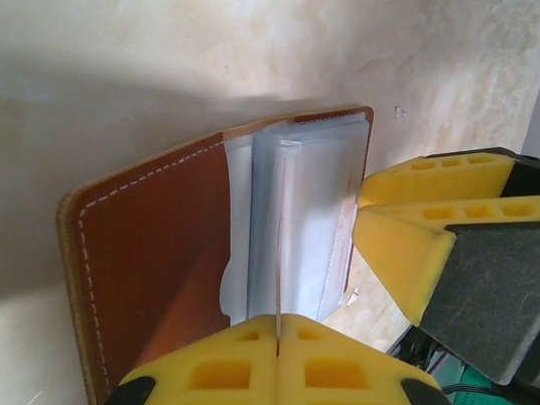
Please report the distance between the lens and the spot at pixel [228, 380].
2.9in
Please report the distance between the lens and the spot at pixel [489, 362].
5.0in
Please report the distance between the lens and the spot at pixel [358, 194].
7.2in
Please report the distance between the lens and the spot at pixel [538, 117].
23.3in
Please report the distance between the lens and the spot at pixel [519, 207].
4.9in
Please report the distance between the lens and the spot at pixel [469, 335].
5.0in
